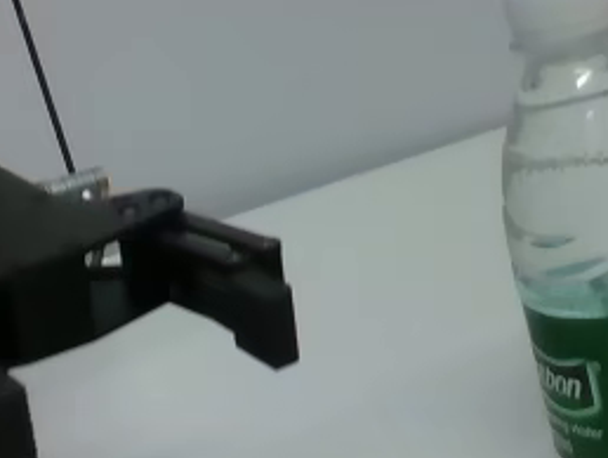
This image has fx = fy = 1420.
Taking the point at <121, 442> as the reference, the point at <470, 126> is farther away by 11.4 inches.
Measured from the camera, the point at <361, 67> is 34.5 inches away.
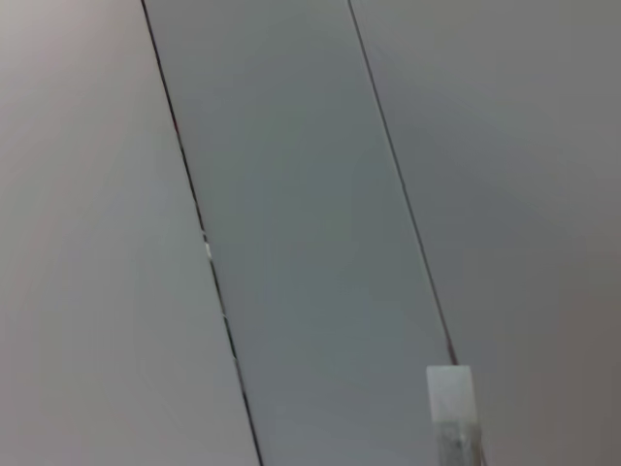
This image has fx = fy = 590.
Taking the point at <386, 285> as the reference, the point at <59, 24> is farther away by 9.3 inches.
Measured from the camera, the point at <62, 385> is 28.2 inches away.
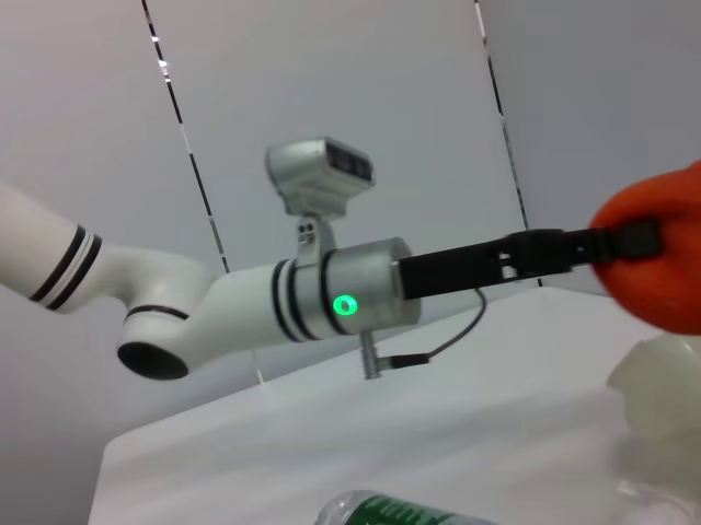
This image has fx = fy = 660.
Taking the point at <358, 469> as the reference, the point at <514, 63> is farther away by 11.0 inches.
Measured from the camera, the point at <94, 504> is 24.0 inches away.
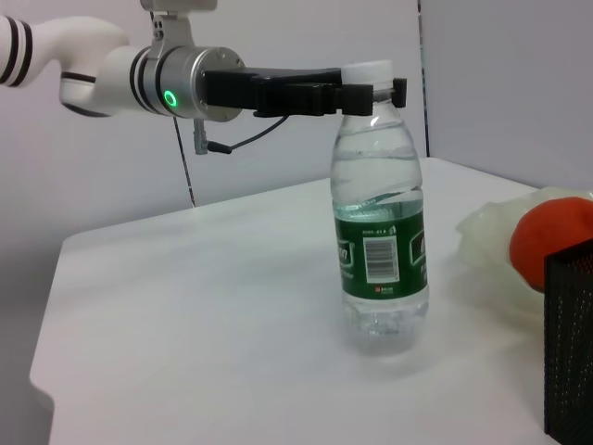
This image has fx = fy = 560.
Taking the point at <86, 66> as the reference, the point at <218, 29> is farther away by 11.7 inches.
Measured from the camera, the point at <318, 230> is 27.3 inches away.
